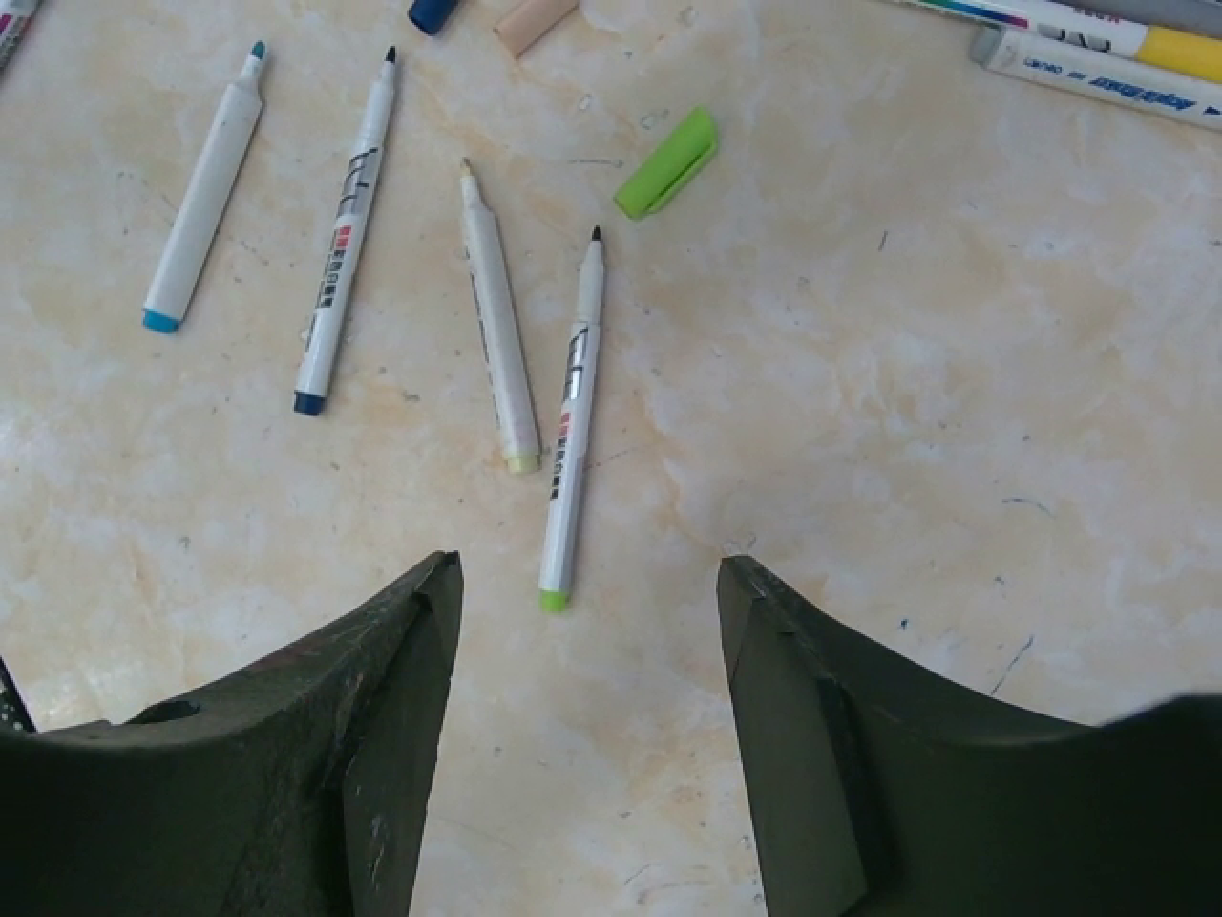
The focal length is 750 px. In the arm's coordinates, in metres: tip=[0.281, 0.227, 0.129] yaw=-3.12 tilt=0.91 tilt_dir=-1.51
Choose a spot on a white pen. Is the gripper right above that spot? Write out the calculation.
White pen: at (371, 144)
Where the gripper would land: (613, 533)
Offset right in the image ≈ -0.086 m
Offset up in the image ≈ 0.137 m
Image right, in the arm's axes = (cos(yaw), sin(yaw)) = (cos(-3.12), sin(-3.12)) = (-1.000, -0.022)
Image up, in the arm's axes = (-sin(yaw), cos(yaw)) = (0.022, -1.000)
Move = offset right × image right + offset up × image up = -0.086 × (-1.000, -0.022) + 0.137 × (0.022, -1.000) = (0.089, -0.135) m
Target = tip + move = (0.281, 0.227) + (0.089, -0.135) = (0.370, 0.092) m
Length of the move = √(0.089² + (-0.135)²) = 0.162 m
Lined up (within 0.02 m)? 0.162 ≥ 0.02, so no
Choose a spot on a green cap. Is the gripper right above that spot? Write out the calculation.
Green cap: at (690, 148)
Where the gripper would land: (613, 533)
Offset right in the image ≈ 0.026 m
Offset up in the image ≈ 0.132 m
Image right, in the arm's axes = (cos(yaw), sin(yaw)) = (cos(-3.12), sin(-3.12)) = (-1.000, -0.022)
Image up, in the arm's axes = (-sin(yaw), cos(yaw)) = (0.022, -1.000)
Move = offset right × image right + offset up × image up = 0.026 × (-1.000, -0.022) + 0.132 × (0.022, -1.000) = (-0.023, -0.133) m
Target = tip + move = (0.281, 0.227) + (-0.023, -0.133) = (0.258, 0.094) m
Length of the move = √((-0.023)² + (-0.133)²) = 0.135 m
Lined up (within 0.02 m)? 0.135 ≥ 0.02, so no
